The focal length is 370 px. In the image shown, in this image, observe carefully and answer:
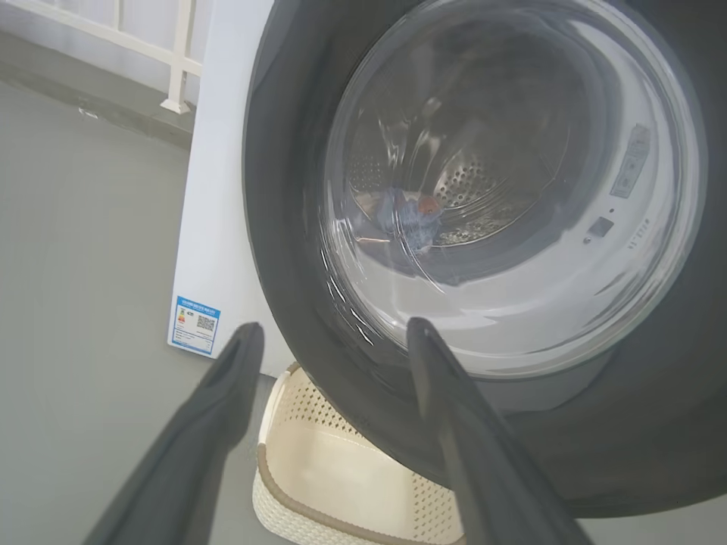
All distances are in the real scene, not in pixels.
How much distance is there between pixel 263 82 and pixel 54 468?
519mm

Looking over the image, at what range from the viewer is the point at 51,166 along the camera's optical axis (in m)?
0.91

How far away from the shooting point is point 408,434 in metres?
0.35

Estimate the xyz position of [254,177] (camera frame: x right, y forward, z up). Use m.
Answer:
(-0.120, 0.407, 0.105)

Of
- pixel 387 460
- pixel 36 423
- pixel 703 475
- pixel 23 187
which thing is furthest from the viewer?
pixel 23 187

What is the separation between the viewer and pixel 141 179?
99.9cm

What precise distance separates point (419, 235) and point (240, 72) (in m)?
0.29

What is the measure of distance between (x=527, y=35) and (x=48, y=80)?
1410 millimetres

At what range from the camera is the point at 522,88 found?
406 mm

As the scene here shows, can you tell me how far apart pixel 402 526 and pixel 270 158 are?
1.787 feet

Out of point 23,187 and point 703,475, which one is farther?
point 23,187

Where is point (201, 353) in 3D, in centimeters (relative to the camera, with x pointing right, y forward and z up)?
(-27.7, 61.6, -13.9)

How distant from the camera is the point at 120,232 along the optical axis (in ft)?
2.65

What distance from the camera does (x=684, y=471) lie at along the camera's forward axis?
0.22m

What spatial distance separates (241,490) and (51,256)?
587 millimetres

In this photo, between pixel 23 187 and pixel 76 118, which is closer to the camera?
pixel 23 187

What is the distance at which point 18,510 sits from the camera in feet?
1.21

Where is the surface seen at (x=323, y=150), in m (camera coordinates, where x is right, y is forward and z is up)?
(-0.043, 0.412, 0.135)

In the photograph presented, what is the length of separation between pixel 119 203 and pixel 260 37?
2.432ft

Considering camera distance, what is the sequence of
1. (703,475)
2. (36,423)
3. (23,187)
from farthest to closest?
(23,187)
(36,423)
(703,475)

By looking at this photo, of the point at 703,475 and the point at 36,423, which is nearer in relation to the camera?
the point at 703,475

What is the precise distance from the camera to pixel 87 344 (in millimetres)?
567

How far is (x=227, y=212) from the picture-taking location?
46.4cm
